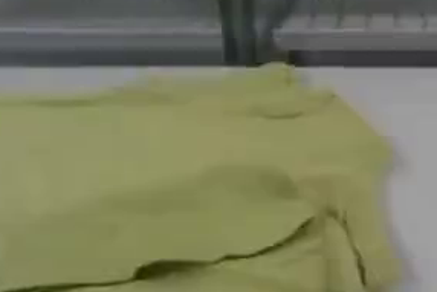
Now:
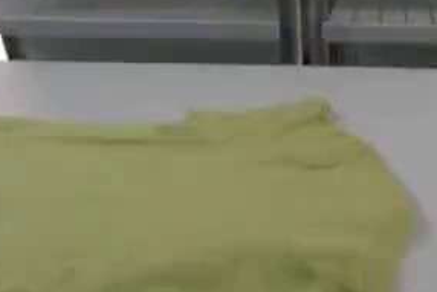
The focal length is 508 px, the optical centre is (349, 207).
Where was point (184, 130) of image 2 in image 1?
[50, 143]
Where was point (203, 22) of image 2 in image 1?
[141, 31]
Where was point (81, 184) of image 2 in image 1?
out of view
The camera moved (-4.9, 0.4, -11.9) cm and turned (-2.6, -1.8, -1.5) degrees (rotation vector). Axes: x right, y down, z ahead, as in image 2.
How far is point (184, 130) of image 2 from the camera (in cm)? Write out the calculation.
In image 1: (50, 143)
Lens distortion: small
With the camera's turn undone = (50, 143) rotated by (2.6, 1.8, 1.5) degrees = (71, 113)
Parallax in x = 71 - 184 = -113 px
Pixels from centre = 71 - 349 = -278 px
Depth = (focal length · move right - pixels from centre · move ahead) / parallax = (508 · (-4.9) - (-278) · (-11.9)) / (-113) = (-2489.2 - 3308.2) / (-113) = -5797.4 / (-113) = 51.3 cm
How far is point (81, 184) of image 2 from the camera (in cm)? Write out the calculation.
In image 1: out of view, so can't triangulate
Depth ≈ 42.4 cm
